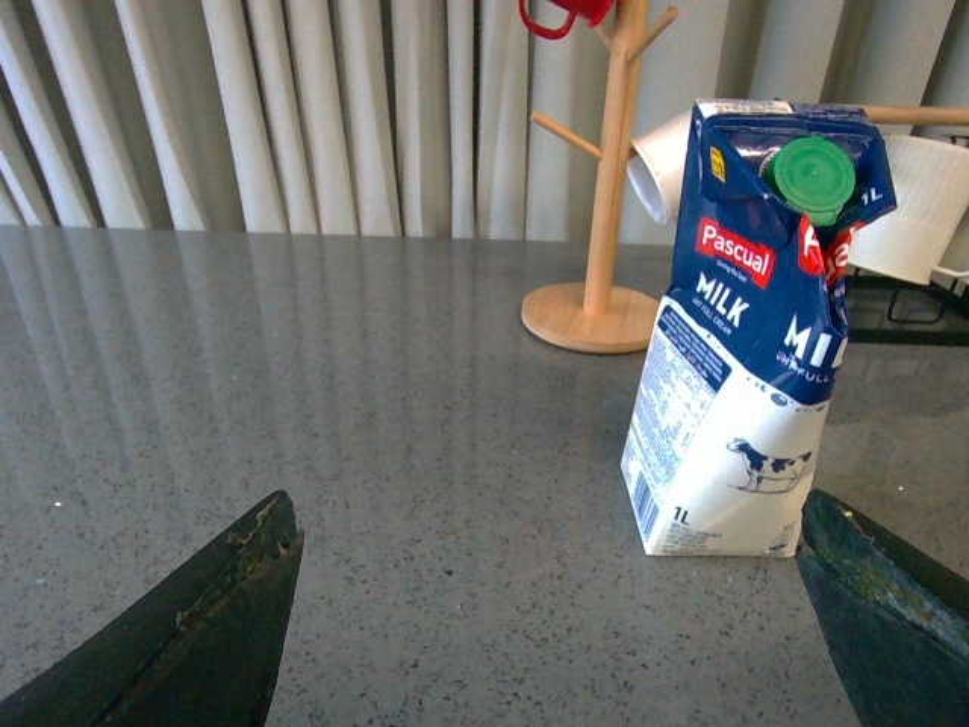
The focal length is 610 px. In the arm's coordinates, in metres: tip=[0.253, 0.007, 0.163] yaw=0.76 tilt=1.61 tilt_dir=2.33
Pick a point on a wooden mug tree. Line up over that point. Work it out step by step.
Wooden mug tree: at (594, 317)
Going straight down, the gripper lands: below the picture
Gap right in the picture ≈ 0.090 m
Gap up in the picture ≈ 0.396 m
Picture right, in the arm's axes = (cos(yaw), sin(yaw)) = (cos(0.76), sin(0.76)) = (0.725, 0.689)
Picture up, in the arm's axes = (-sin(yaw), cos(yaw)) = (-0.689, 0.725)
Move = gap right * picture right + gap up * picture up = 0.090 * (0.725, 0.689) + 0.396 * (-0.689, 0.725) = (-0.208, 0.349) m
New position = tip + move = (0.253, 0.007) + (-0.208, 0.349) = (0.045, 0.356) m
Length of the move = sqrt((-0.208)^2 + 0.349^2) = 0.406 m
Already lined up (within 0.02 m)? 0.406 >= 0.02, so no
